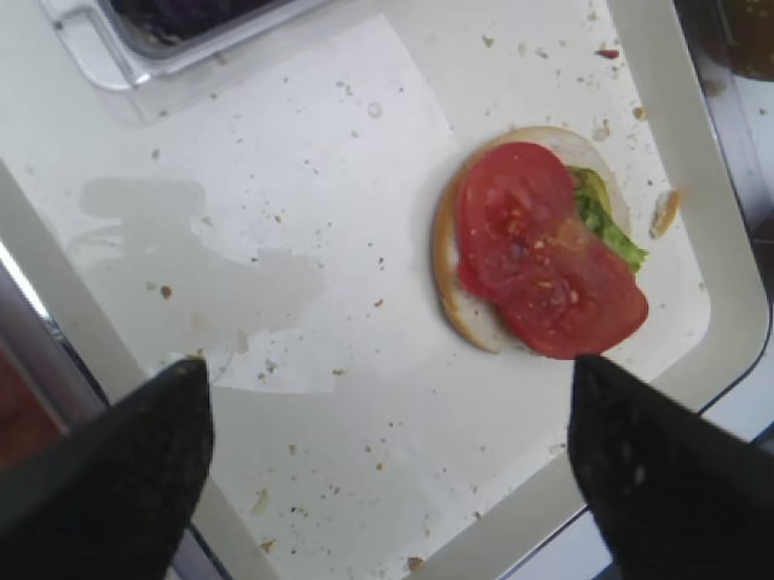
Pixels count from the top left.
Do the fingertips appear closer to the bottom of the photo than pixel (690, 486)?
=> No.
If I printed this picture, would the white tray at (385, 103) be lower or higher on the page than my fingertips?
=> Higher.
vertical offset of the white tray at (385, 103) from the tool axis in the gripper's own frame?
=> Up: 0.04 metres.
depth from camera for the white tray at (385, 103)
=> About 0.22 metres.
